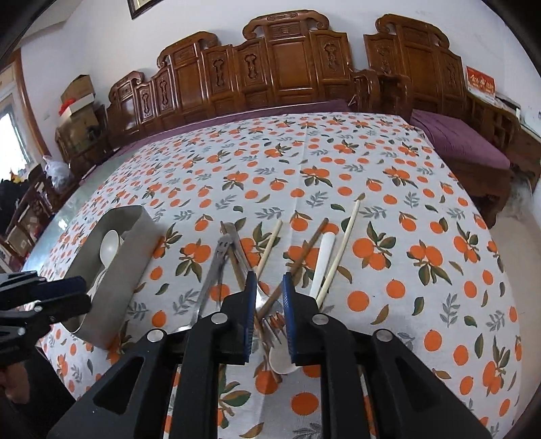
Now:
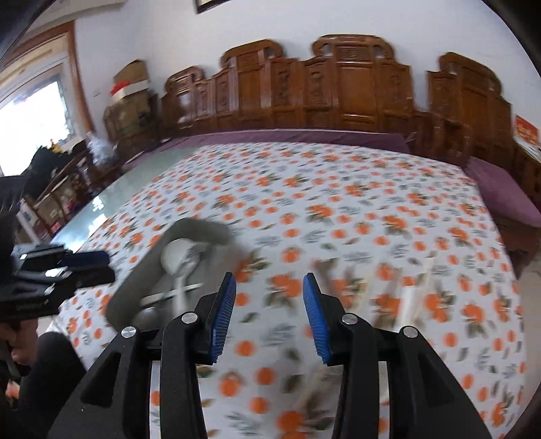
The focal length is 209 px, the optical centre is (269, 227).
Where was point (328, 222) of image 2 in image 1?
[242, 186]
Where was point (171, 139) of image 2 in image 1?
[121, 147]
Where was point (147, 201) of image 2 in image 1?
[93, 207]
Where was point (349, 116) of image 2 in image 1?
[286, 91]
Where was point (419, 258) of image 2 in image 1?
[343, 203]
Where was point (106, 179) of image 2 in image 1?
[65, 199]
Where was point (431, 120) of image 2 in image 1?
[367, 76]
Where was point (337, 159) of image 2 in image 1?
[263, 129]
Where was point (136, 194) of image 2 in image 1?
[85, 204]
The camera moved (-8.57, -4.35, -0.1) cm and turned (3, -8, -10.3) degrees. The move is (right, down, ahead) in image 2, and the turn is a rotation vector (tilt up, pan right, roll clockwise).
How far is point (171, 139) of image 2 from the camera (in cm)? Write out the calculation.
In image 1: (121, 147)
Lens distortion: too large to triangulate
Depth by eye: about 169.0 cm
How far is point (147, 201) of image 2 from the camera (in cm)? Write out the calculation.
In image 1: (93, 207)
Lens distortion: too large to triangulate
Depth by eye: about 52.1 cm
